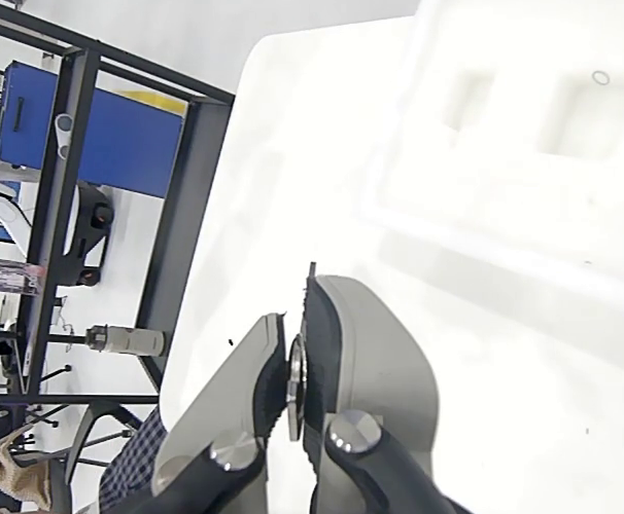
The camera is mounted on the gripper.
camera-to-key near [293, 379] minus camera-to-spot at pixel [184, 455]? The key near [293, 379] sits 0.026 metres further back.
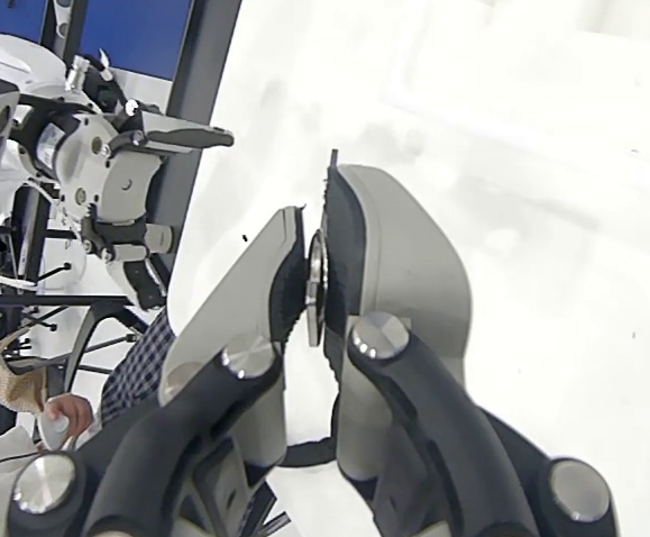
camera-to-key near [313, 282] minus camera-to-spot at pixel [465, 518]? The key near [313, 282] sits 0.050 metres further back.
